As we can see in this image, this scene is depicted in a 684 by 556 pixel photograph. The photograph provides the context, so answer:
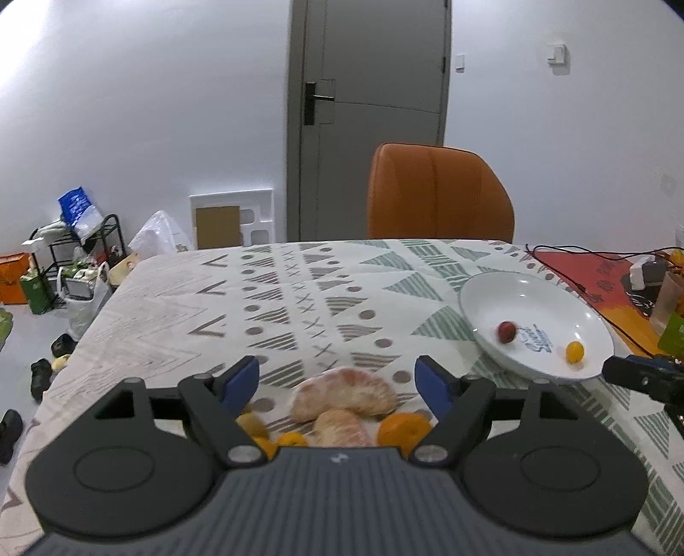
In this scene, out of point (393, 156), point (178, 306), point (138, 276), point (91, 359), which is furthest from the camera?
point (393, 156)

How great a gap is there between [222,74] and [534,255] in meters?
1.571

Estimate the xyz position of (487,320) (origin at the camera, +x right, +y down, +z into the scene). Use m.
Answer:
(0.176, 0.041, 0.349)

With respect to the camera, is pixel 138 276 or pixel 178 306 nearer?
pixel 178 306

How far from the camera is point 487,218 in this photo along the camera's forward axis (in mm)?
832

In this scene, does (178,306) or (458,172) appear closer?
(178,306)

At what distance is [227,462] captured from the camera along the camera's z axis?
5.5 cm

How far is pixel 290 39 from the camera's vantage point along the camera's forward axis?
123.4 cm

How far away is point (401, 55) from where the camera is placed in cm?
137.1

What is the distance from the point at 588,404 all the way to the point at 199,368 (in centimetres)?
39.2

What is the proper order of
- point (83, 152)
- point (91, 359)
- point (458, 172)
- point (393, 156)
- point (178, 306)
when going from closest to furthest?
point (91, 359), point (178, 306), point (393, 156), point (458, 172), point (83, 152)

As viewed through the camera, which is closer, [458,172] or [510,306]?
[510,306]

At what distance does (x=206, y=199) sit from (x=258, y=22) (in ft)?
3.275

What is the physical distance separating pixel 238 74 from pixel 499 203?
1355 millimetres

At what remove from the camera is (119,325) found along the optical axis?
0.314 metres

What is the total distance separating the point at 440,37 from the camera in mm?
1333

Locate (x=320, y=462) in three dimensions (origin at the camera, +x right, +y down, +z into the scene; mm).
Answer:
(-4, 35, 57)

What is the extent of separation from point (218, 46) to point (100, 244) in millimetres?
1246

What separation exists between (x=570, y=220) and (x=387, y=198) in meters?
0.720

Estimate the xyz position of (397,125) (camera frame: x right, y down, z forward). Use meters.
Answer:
(0.323, -0.880, 1.574)

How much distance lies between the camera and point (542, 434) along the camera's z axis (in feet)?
0.189

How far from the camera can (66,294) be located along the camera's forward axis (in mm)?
1206

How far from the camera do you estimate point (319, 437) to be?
0.215 meters
